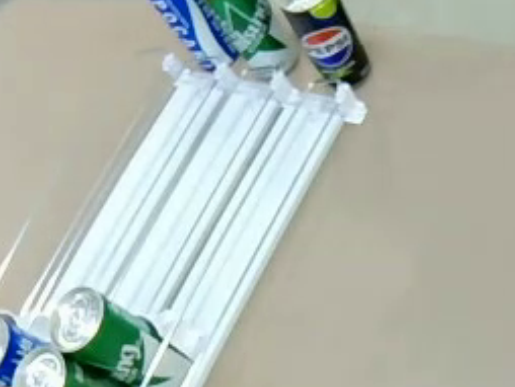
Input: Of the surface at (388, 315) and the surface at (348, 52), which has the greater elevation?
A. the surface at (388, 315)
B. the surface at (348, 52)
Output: B
